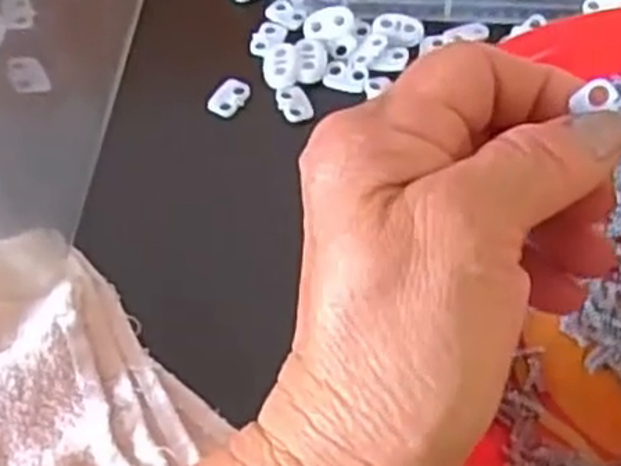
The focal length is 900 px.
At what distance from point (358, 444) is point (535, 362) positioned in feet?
0.417

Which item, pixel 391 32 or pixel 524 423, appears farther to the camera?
pixel 391 32

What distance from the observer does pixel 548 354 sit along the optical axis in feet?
1.011

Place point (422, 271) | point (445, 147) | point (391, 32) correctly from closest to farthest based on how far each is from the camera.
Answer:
point (422, 271) < point (445, 147) < point (391, 32)

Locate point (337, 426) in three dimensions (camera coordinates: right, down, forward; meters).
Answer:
(0.006, 0.043, 0.200)

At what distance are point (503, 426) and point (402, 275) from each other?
0.395 ft

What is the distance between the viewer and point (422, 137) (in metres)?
0.214

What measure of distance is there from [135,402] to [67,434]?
2.4 centimetres

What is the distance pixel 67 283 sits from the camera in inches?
12.63

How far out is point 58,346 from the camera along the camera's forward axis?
11.97 inches

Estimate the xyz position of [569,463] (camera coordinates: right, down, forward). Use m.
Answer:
(0.082, 0.074, 0.286)

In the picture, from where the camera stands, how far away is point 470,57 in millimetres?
233

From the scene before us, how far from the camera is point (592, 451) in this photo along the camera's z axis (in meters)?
0.290

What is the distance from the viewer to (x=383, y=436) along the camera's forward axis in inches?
7.77

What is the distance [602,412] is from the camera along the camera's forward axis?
11.71 inches

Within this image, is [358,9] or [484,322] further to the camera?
[358,9]

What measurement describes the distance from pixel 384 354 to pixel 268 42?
9.27 inches

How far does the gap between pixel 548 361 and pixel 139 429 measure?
0.139 metres

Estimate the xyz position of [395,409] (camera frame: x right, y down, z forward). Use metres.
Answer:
(0.019, 0.039, 0.197)

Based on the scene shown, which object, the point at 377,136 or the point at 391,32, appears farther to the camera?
the point at 391,32

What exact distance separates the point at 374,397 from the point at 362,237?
0.035m

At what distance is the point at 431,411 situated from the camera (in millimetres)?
196

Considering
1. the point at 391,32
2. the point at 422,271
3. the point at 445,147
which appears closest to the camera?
the point at 422,271
